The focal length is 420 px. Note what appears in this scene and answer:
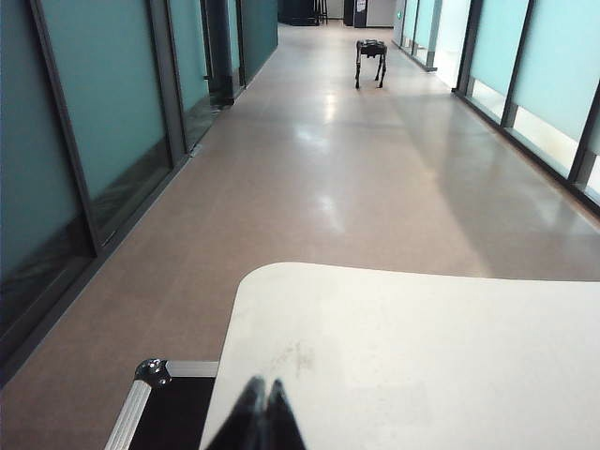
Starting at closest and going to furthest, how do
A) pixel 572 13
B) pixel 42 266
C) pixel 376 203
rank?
pixel 42 266 → pixel 376 203 → pixel 572 13

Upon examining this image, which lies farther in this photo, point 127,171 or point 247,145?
point 247,145

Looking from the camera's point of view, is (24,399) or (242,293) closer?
(242,293)

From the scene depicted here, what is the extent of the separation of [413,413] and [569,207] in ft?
8.05

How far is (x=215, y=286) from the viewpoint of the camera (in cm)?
168.0

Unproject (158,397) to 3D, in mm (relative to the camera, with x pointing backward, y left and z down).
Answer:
(-582, 202, 233)

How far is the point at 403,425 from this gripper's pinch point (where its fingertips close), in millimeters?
205

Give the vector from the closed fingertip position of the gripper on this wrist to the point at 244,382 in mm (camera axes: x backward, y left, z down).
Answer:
(-201, 35, 70)

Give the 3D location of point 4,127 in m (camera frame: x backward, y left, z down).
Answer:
(-1.260, 0.897, -0.294)

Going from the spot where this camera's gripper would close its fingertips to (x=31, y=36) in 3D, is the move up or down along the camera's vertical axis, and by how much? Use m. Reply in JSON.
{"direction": "up", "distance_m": 0.647}

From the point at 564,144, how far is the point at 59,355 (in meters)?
2.91

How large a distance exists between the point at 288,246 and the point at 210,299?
1.553 feet

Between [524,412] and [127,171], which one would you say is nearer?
[524,412]

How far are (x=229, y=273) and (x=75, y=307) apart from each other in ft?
1.86

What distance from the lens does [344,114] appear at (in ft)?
13.06

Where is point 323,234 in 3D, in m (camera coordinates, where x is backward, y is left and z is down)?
(-2.041, -0.077, 0.041)

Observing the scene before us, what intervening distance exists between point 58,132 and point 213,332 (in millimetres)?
897

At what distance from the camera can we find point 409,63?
6425 mm

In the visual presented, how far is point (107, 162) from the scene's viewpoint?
6.238 feet

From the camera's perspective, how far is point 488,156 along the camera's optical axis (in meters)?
3.03

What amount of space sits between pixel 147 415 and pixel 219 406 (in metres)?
0.34

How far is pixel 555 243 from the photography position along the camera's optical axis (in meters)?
1.98

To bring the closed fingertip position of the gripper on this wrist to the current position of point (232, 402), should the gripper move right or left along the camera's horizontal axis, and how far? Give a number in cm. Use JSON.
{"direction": "left", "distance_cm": 4.0}

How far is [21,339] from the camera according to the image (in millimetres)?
1358

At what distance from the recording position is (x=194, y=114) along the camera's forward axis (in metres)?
3.30

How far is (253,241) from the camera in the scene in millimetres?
1986

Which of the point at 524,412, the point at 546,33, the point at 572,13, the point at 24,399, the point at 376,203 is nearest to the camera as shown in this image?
the point at 524,412
